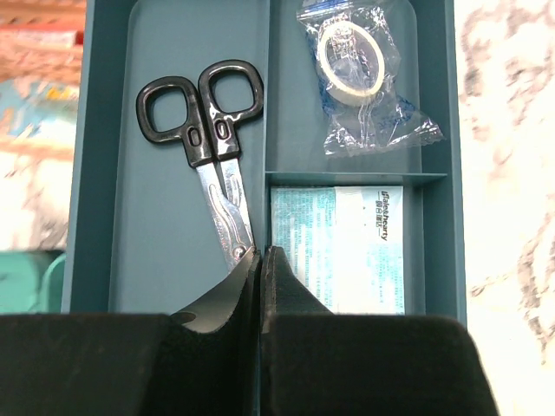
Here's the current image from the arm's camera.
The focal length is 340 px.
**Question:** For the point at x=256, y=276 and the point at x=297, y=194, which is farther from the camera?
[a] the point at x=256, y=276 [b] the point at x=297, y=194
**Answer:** [b] the point at x=297, y=194

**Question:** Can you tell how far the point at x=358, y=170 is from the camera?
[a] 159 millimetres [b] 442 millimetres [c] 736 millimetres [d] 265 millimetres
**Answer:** [a] 159 millimetres

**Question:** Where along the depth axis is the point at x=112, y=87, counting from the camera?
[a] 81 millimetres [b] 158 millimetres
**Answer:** [b] 158 millimetres

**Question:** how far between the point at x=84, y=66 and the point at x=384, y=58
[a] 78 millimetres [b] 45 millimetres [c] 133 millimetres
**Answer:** [c] 133 millimetres

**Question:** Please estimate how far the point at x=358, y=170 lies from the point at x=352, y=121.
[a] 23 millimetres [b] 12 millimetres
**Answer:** [a] 23 millimetres

